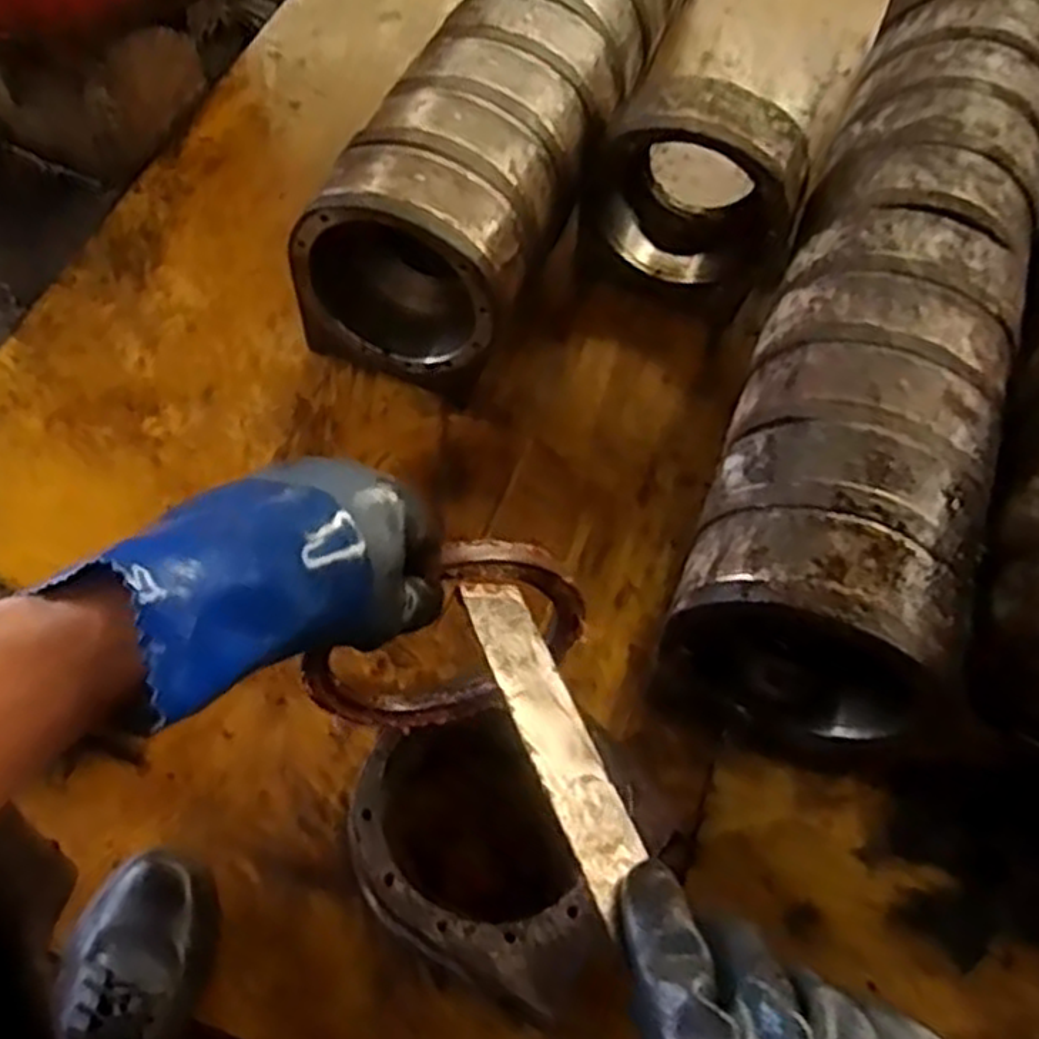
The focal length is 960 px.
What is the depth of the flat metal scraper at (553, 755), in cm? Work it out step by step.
Edges: (462, 583), (614, 918)
Actual span ≈ 15.9 cm
Span in pixels = √((614 − 462)² + (918 − 583)²) = 368 px
Depth = focal length × actual span ÷ span in pixels = 960 × 15.9 ÷ 368 = 41.5 cm
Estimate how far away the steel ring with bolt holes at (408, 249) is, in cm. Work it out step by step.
Edges: (408, 145), (408, 380)
Actual span ≈ 24.8 cm
Span in pixels = 380 − 145 = 235 px
Depth = focal length × actual span ÷ span in pixels = 960 × 24.8 ÷ 235 = 101.3 cm
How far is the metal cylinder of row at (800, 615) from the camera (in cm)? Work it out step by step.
Edges: (664, 629), (963, 629)
Actual span ≈ 26.2 cm
Span in pixels = 963 − 664 = 299 px
Depth = focal length × actual span ÷ span in pixels = 960 × 26.2 ÷ 299 = 84.1 cm
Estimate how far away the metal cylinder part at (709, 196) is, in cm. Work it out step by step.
Edges: (589, 184), (804, 184)
Actual span ≈ 24.5 cm
Span in pixels = 804 − 589 = 215 px
Depth = focal length × actual span ÷ span in pixels = 960 × 24.5 ÷ 215 = 109.4 cm
